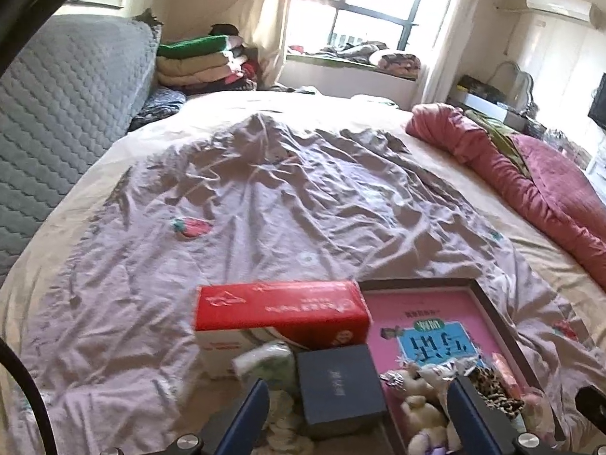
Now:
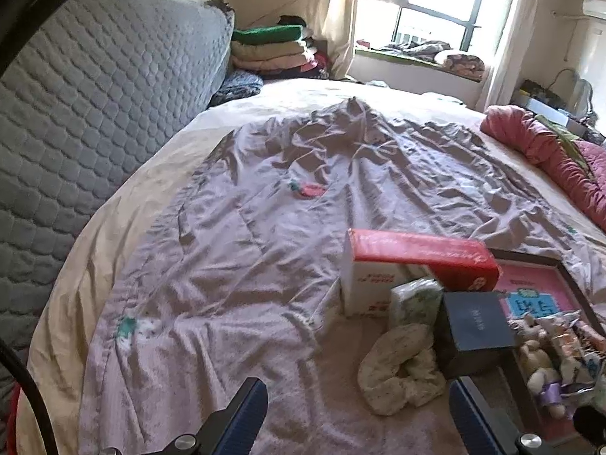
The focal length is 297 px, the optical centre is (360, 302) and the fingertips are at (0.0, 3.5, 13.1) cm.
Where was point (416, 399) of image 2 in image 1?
out of view
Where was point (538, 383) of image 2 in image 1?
[420, 447]
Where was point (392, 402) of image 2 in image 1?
out of view
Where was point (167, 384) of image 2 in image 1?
[65, 454]
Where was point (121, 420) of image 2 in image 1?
out of view
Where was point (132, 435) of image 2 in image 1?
out of view
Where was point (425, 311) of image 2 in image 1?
[278, 377]
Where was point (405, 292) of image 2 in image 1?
[247, 363]
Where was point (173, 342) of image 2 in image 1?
[66, 413]
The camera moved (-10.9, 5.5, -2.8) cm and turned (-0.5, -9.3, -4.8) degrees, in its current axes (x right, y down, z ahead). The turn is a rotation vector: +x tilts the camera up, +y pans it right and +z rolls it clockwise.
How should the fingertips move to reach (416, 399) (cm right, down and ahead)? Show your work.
Match in image 1: out of view, so can't triangulate
Depth: about 27.6 cm
Right of the camera: about 5.5 cm
Down from the camera: about 9.5 cm
Offset = (right, down, depth) - fingertips = (5.5, 9.5, 27.6) - (0.0, 3.5, 13.1) = (5.5, 6.0, 14.5) cm
Between the fingers? no
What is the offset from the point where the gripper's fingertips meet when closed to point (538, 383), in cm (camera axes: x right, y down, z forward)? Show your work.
Match in image 1: (420, 447)
Lens distortion: too large to triangulate
Depth: about 27.4 cm
Right of the camera: about 19.5 cm
Down from the camera: about 8.8 cm
Offset = (right, down, depth) - fingertips = (19.5, 8.8, 27.4) - (0.0, 3.5, 13.1) = (19.5, 5.3, 14.3) cm
Between the fingers? no
